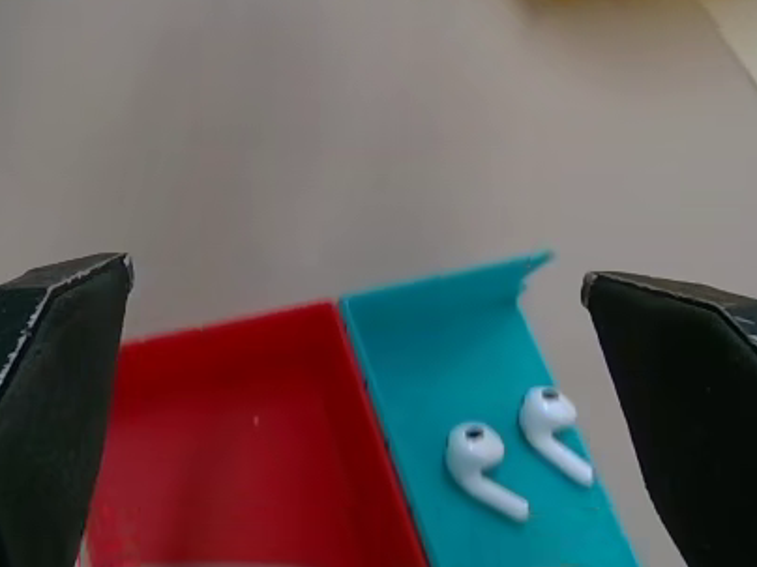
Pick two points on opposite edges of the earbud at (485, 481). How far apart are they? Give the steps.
Real size ≈ 2.4 cm
Opposite edges: (462, 425), (498, 512)
Size in the image = sqrt((498 - 462)^2 + (512 - 425)^2) = 94 px
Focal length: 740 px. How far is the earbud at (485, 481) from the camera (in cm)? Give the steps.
Distance = focal length * real size / size in the image = 740 * 2.4 / 94 = 18.9 cm
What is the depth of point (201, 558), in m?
0.178
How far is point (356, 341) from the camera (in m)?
0.193
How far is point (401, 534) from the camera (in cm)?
17.3
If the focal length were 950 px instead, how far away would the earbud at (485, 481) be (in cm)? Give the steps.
Distance = focal length * real size / size in the image = 950 * 2.4 / 94 = 24.3 cm
